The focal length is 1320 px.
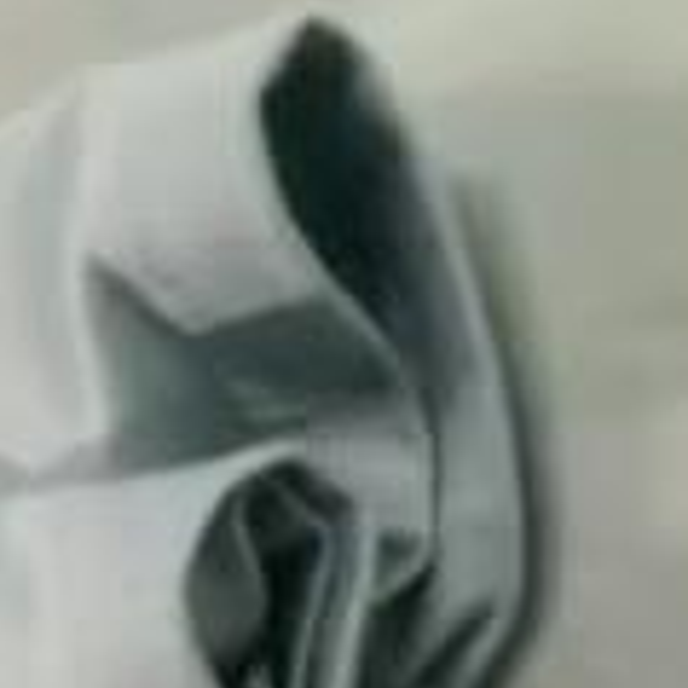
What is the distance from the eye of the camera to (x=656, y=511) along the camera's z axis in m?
0.136

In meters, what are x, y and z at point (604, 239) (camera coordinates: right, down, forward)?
(0.027, -0.010, 0.139)

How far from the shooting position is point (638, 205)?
0.136m

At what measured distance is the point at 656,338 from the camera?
13.7 centimetres

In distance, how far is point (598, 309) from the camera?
140 millimetres

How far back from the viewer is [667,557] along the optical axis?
0.135 metres

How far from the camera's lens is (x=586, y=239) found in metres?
0.139

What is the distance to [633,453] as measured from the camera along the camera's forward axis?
0.138 metres

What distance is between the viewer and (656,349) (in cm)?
13.7

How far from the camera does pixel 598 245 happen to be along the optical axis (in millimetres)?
139
